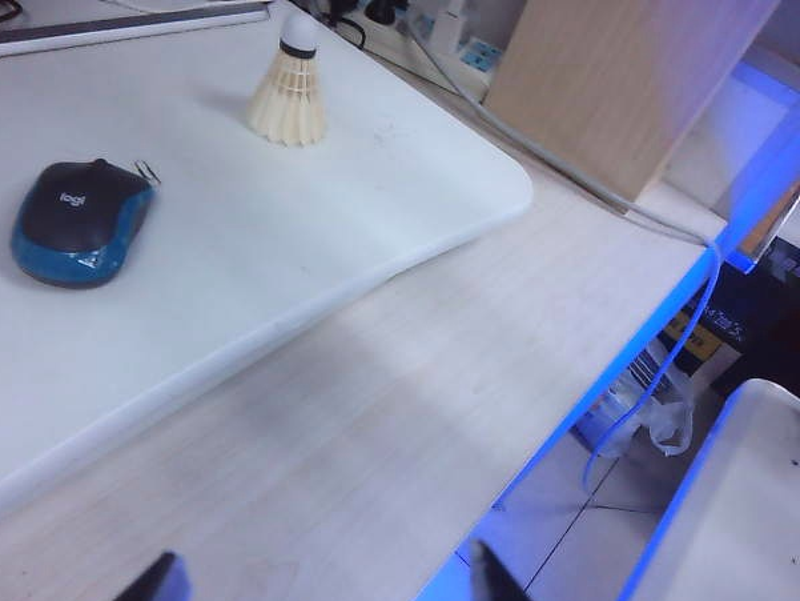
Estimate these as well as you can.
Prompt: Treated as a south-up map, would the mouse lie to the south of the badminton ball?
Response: no

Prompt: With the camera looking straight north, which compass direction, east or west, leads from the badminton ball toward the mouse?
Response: west

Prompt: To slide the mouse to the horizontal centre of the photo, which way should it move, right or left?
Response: right

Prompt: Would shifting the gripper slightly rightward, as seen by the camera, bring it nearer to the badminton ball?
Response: no

